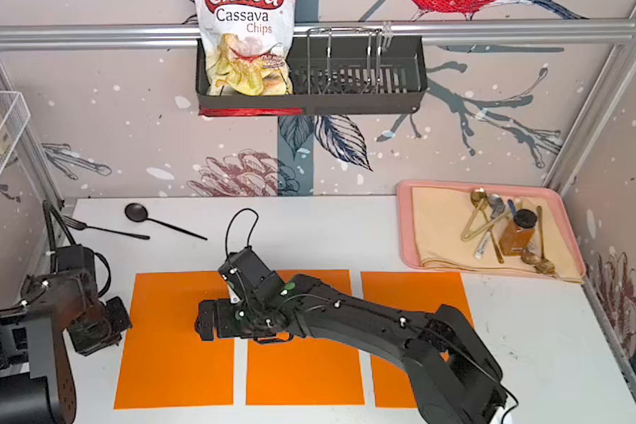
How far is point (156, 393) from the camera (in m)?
0.925
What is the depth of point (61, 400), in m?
0.525
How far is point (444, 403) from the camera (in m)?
0.557
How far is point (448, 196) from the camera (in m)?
1.216
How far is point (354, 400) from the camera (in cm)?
92.0
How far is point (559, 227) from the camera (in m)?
1.156
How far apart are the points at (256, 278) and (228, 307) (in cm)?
12.6
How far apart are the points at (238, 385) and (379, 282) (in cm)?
36.4
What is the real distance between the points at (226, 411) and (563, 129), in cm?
95.7
